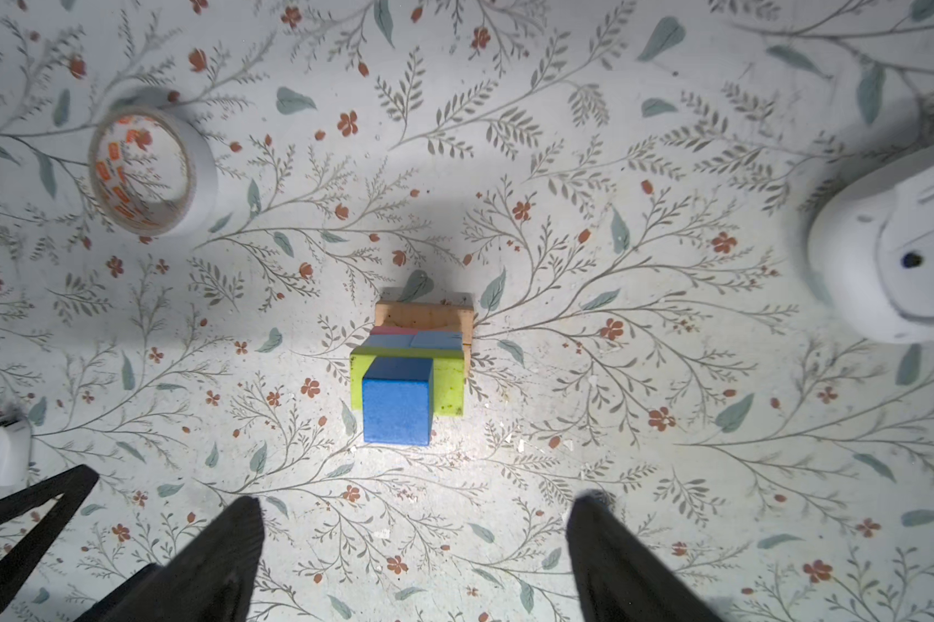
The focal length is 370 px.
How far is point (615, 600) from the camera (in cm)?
7.8
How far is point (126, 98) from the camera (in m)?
0.298
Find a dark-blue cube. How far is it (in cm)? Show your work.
Location: (397, 383)
Endpoints: (362, 400), (432, 401)
Span in the image = √((432 − 362)² + (401 − 400)²) = 70 px
Real span ≈ 3.1 cm
Depth = focal length × real span ÷ span in the image = 370 × 3.1 ÷ 70 = 16.4 cm
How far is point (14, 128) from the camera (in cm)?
31.5
